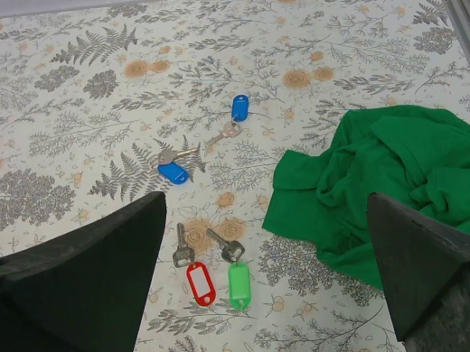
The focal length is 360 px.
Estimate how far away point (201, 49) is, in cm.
57.6
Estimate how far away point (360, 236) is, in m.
0.365
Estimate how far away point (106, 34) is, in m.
0.626
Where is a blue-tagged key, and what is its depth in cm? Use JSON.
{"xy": [240, 102], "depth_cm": 49.8}
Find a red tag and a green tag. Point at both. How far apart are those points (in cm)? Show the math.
Red tag: at (198, 278), depth ≈ 38.0 cm
Green tag: at (239, 272), depth ≈ 37.5 cm
Gap across the image ≈ 4.5 cm
Depth gap = 38.0 − 37.5 = 0.5 cm
Straight-line distance = √(gap across the image² + depth gap²) = √(4.5² + 0.5²) = 4.5 cm
